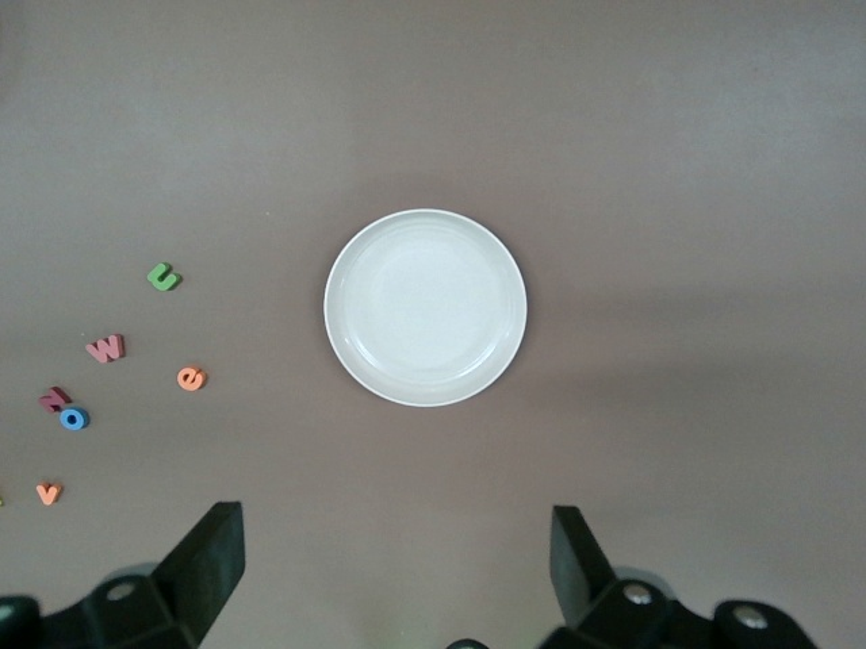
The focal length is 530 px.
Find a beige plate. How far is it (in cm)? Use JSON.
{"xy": [425, 306], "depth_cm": 53.5}
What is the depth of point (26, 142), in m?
0.504
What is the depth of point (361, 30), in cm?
47.7
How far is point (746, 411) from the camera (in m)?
0.561
